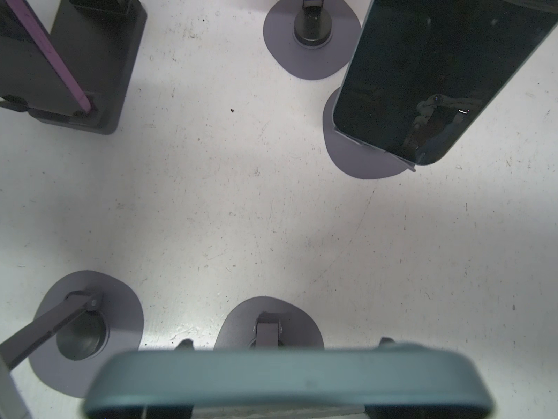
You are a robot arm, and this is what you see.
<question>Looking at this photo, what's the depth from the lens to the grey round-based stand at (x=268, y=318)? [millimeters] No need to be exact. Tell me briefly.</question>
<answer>178 mm from the camera.</answer>
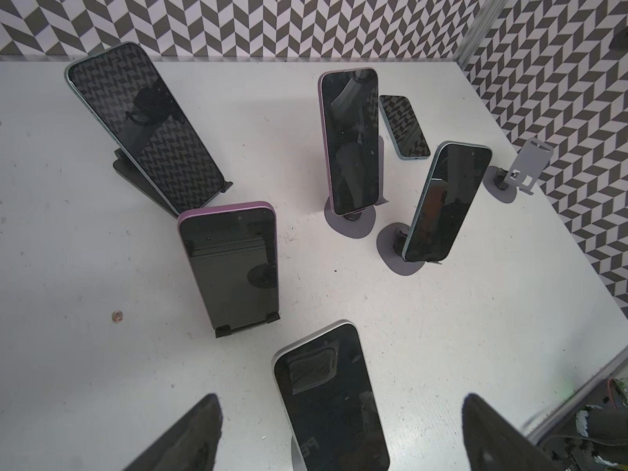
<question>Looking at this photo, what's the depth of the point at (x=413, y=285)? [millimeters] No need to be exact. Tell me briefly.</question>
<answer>392 mm from the camera.</answer>
